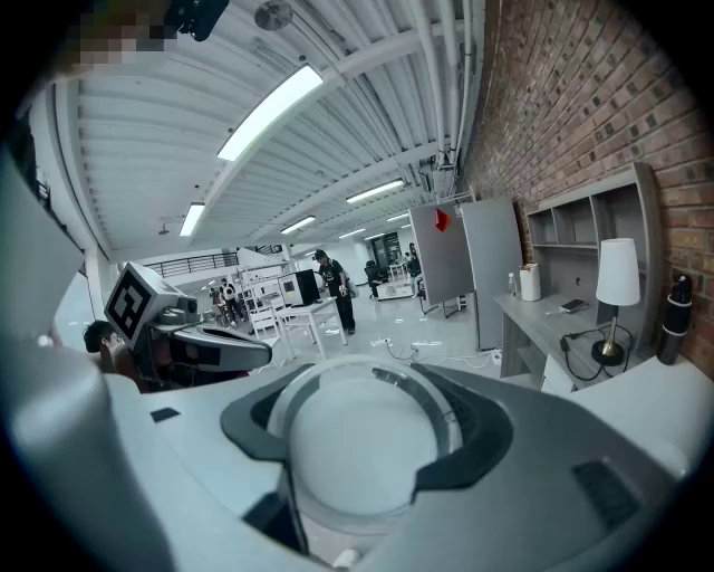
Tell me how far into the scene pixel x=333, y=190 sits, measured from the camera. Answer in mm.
3108 millimeters
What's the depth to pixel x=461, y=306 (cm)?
273.5 centimeters
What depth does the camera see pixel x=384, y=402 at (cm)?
8.4 centimeters
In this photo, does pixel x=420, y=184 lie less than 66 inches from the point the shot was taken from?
no
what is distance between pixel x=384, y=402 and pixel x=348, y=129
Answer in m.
2.636 meters
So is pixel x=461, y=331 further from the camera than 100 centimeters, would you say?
yes
